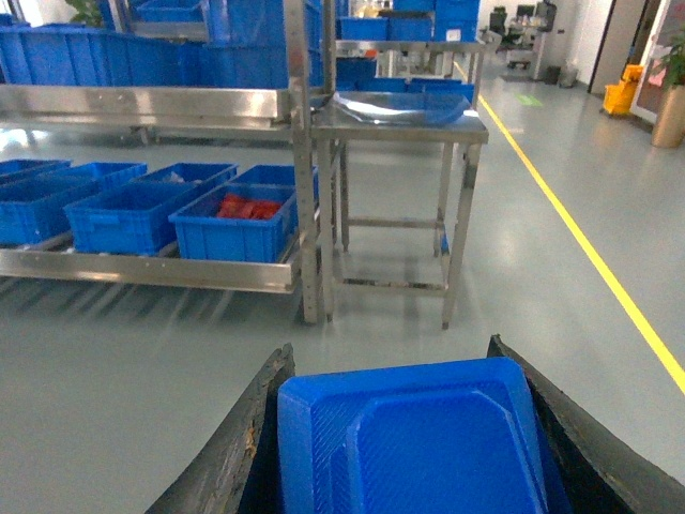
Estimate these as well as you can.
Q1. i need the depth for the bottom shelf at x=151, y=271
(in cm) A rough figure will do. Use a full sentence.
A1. The bottom shelf at x=151, y=271 is at a depth of 149 centimetres.

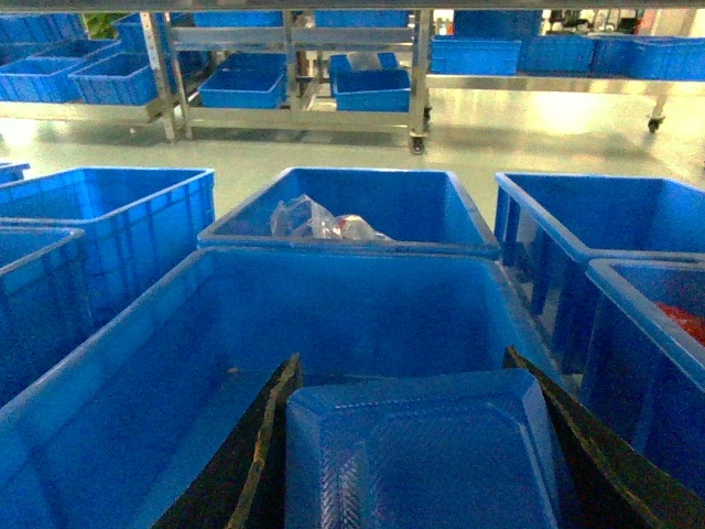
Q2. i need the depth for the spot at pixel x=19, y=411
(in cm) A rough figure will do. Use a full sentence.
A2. The spot at pixel x=19, y=411 is at a depth of 24 centimetres.

